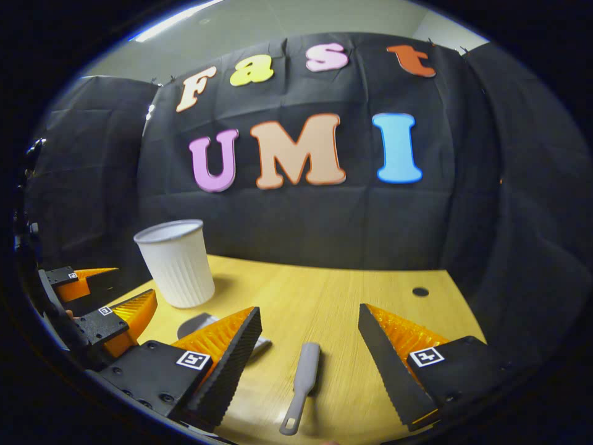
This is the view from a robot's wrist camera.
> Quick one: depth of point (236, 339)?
3.4 inches
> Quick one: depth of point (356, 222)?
21.3 inches
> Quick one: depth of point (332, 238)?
22.5 inches
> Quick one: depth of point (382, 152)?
18.6 inches
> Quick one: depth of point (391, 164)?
18.5 inches
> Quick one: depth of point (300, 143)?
20.9 inches
